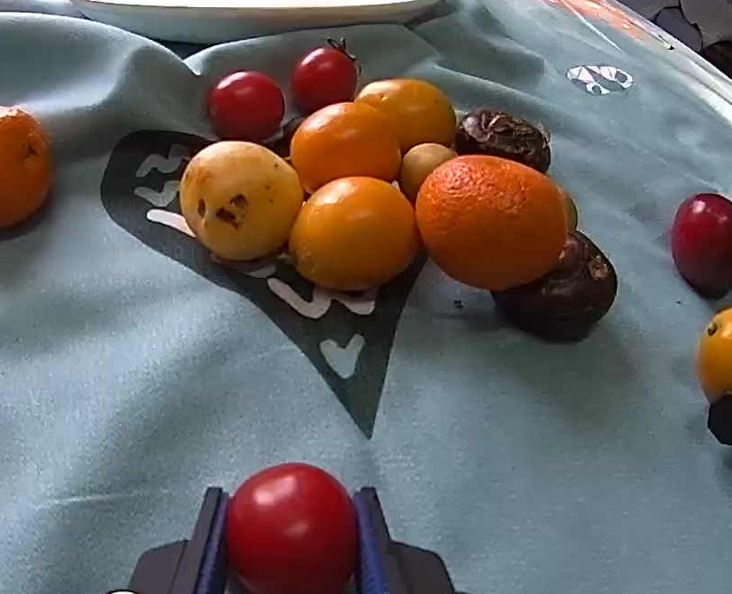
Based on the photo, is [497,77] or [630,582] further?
[497,77]

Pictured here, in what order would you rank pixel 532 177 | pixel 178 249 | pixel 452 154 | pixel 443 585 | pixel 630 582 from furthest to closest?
1. pixel 452 154
2. pixel 178 249
3. pixel 532 177
4. pixel 630 582
5. pixel 443 585

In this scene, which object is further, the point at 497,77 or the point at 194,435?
the point at 497,77

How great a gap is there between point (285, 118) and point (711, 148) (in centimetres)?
26.2

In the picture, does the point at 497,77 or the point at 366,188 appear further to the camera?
the point at 497,77

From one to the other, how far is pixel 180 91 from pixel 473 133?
12.2 cm

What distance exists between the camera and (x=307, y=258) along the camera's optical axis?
0.535ft

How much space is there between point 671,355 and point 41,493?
0.205 meters

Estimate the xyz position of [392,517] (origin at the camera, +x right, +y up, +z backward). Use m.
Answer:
(0.007, -0.053, -0.128)

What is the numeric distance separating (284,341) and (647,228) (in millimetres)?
176

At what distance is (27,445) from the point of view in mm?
120

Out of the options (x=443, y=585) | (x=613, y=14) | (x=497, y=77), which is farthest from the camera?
(x=613, y=14)

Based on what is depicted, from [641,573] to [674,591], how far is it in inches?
0.49

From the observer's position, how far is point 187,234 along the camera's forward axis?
185 millimetres

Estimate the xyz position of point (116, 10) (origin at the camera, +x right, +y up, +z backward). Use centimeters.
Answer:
(-12.3, 15.5, -24.3)

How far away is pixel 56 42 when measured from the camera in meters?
0.210

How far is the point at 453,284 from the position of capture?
187 millimetres

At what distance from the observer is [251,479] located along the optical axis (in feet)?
0.356

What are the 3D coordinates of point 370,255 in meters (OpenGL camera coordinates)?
(0.001, 0.012, -0.162)

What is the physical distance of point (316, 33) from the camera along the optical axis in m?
0.255

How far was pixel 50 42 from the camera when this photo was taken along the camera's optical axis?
8.29 inches

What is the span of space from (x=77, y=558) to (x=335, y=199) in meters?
0.119

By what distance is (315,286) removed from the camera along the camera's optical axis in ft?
0.579
